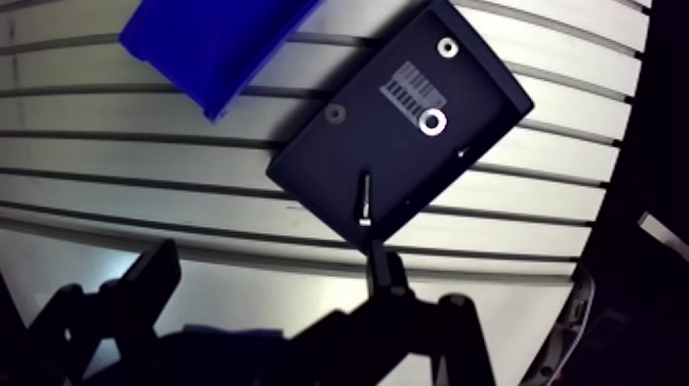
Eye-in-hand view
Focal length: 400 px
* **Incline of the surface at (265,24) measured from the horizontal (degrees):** 2 deg
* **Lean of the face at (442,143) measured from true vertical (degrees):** 89 deg
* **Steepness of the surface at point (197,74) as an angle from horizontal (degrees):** 67 deg
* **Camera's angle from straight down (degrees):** 26 deg
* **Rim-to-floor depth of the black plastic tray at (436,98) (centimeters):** 2.3 centimeters
